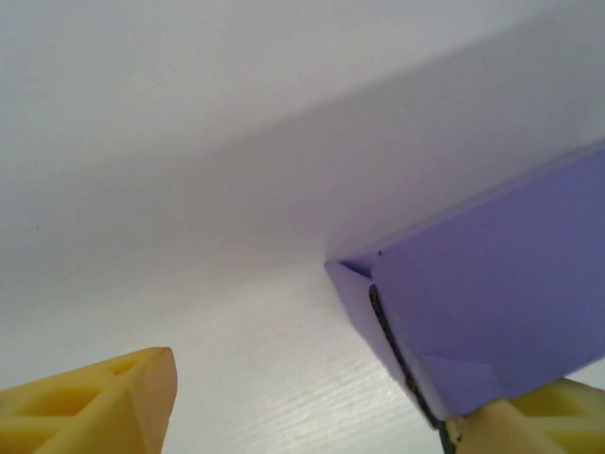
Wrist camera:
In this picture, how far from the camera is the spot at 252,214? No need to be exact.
~19 cm

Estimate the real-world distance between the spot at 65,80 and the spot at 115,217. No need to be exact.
~7 cm

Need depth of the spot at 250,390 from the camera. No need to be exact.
~19 cm

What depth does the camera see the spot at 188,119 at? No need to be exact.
~19 cm

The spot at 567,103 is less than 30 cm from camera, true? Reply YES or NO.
YES

